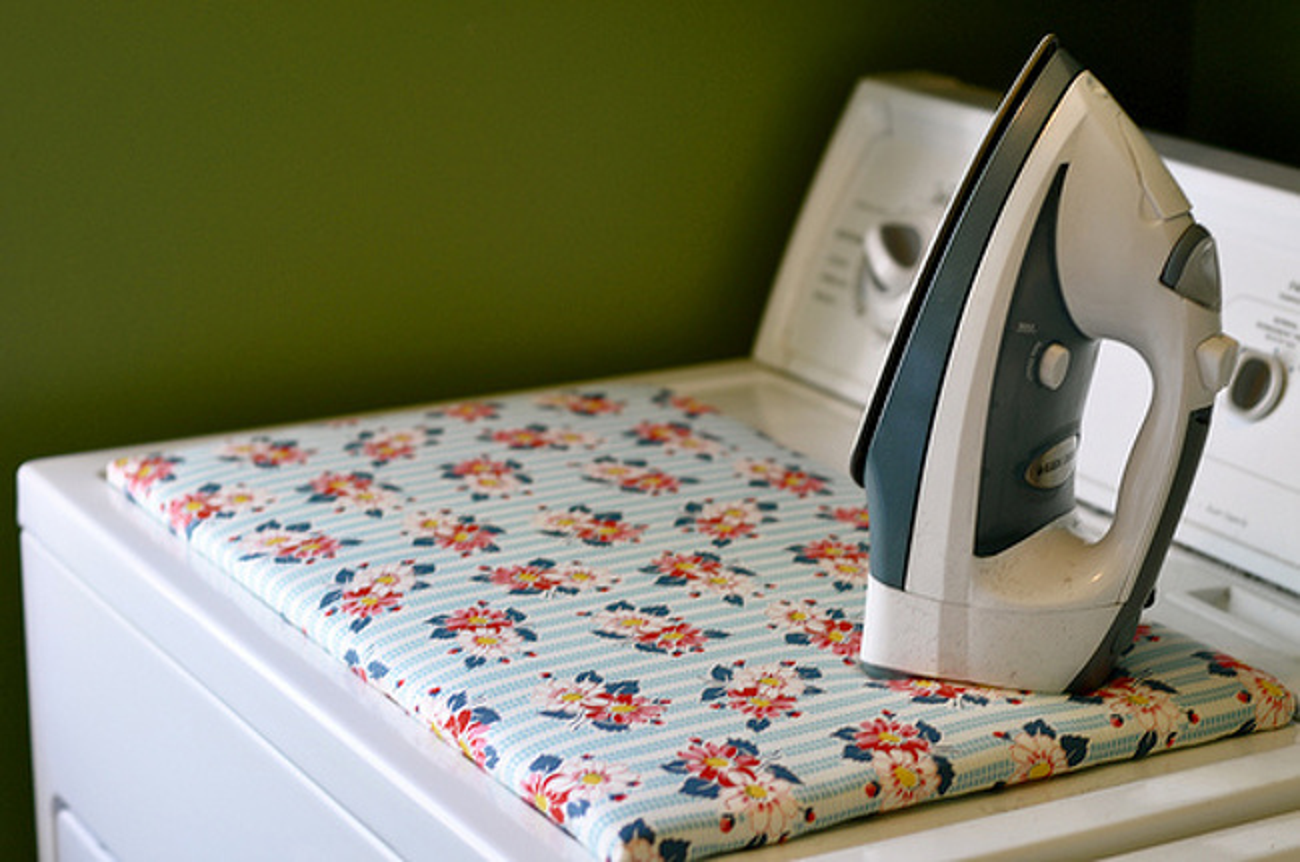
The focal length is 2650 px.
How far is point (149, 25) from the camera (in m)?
1.534
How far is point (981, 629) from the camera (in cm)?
119.0
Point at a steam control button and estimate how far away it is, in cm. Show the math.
Position in the image: (1195, 269)
Edge pixels: (1189, 229), (1199, 305)
Size in pixels = √((1199 − 1189)² + (305 − 229)²) = 77 px
Real size ≈ 3.3 cm
Depth = focal length × real size ÷ size in pixels = 2650 × 3.3 ÷ 77 = 113.6 cm
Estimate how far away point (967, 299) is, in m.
1.146
